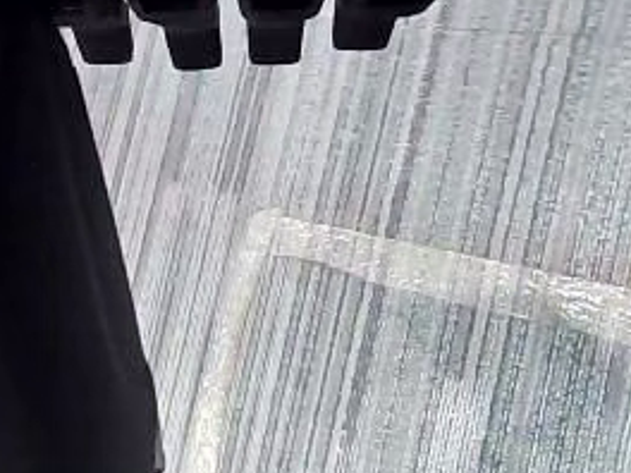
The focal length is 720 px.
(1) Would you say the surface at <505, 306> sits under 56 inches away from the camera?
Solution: yep
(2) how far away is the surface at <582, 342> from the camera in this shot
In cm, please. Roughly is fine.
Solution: The depth is 59 centimetres.
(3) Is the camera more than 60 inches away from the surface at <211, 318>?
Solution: nope
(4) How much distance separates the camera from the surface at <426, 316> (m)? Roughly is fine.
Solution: The surface at <426, 316> sits about 0.62 metres away.
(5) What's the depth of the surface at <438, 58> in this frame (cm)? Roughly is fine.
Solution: Close to 63 centimetres.
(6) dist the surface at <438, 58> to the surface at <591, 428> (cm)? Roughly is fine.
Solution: I get 31 centimetres.
